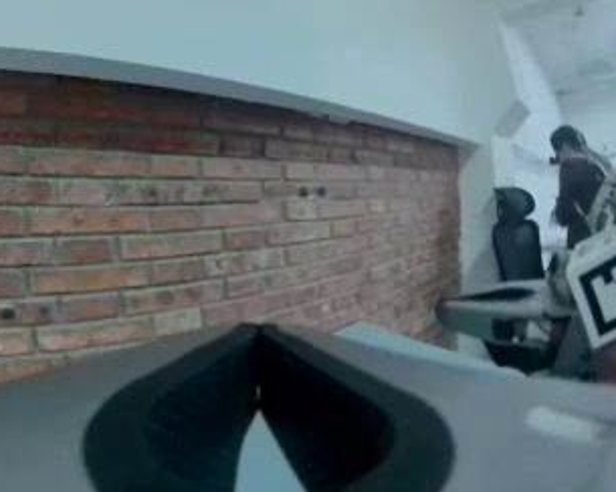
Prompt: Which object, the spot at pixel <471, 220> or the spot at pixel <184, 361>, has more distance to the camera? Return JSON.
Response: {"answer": "spot at pixel <471, 220>"}

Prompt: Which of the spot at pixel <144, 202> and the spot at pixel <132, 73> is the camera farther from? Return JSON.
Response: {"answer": "spot at pixel <144, 202>"}

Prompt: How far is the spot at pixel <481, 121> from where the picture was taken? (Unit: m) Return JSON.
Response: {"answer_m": 1.45}

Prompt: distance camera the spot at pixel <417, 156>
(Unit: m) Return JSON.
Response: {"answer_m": 1.26}

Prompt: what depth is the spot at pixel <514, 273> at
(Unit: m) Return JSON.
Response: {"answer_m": 1.29}

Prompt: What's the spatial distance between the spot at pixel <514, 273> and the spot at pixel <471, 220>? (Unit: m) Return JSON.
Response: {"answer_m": 0.39}

